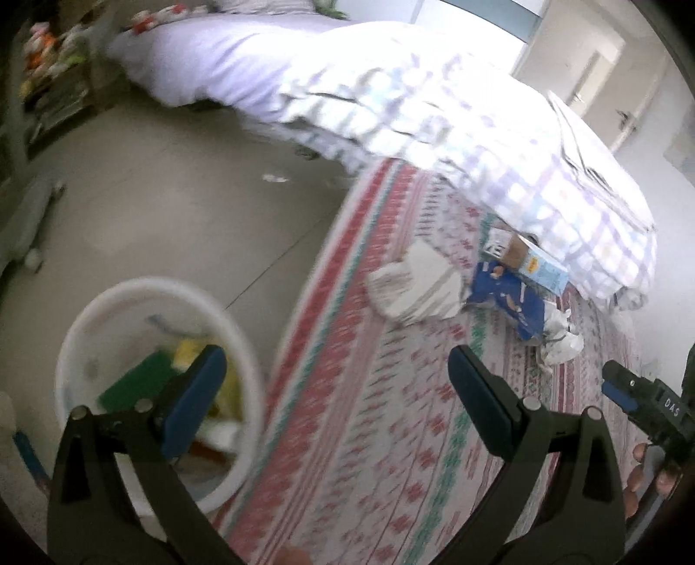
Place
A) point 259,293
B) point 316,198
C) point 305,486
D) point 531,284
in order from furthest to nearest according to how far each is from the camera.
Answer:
1. point 316,198
2. point 259,293
3. point 531,284
4. point 305,486

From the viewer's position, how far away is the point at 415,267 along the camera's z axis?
8.88 inches

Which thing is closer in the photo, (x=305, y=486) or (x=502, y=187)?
(x=305, y=486)

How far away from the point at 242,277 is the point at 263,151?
45.4 centimetres

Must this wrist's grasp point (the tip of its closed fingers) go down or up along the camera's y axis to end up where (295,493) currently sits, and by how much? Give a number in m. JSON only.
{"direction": "down", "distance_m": 0.102}

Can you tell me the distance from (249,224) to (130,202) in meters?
0.363

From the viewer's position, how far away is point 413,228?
0.265 metres

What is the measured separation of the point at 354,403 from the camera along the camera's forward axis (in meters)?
0.164

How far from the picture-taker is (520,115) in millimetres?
259

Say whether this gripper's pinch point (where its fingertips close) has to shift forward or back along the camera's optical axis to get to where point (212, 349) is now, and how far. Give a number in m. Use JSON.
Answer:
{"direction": "back", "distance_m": 0.035}

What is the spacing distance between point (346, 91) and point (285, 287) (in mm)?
387

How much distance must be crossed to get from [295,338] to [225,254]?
1.400ft

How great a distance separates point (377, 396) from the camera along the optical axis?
6.73 inches

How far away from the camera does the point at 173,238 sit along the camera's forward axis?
0.526 m

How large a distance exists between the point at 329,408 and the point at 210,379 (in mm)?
96

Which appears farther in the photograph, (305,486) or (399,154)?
(399,154)

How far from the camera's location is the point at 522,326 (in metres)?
0.202

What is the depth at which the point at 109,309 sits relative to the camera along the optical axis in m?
0.163

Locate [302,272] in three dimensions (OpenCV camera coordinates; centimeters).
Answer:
(-7.4, -0.2, 57.2)

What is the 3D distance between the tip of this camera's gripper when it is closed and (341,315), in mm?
66

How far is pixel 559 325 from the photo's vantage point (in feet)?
0.697

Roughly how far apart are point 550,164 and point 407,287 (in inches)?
10.26

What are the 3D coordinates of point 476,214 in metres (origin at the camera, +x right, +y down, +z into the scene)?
(0.176, -0.075, 0.299)

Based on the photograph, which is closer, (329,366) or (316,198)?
(329,366)

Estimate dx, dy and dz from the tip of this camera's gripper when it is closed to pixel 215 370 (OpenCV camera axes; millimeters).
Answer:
(-48, 3, -38)

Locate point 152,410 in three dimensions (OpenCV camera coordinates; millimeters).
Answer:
(-56, 42, 59)

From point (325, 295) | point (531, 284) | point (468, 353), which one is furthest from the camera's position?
point (531, 284)
